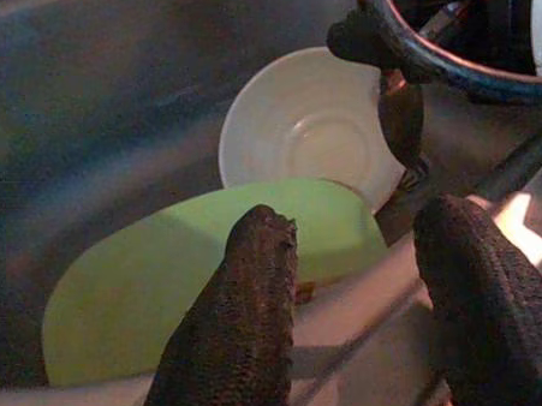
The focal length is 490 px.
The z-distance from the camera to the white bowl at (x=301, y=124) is 440 millimetres.
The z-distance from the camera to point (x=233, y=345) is 67 millimetres.
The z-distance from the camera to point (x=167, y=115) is 484 millimetres.
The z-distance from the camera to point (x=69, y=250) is 402 millimetres.
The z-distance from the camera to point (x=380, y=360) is 97 millimetres.
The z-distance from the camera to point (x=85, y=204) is 431 millimetres.
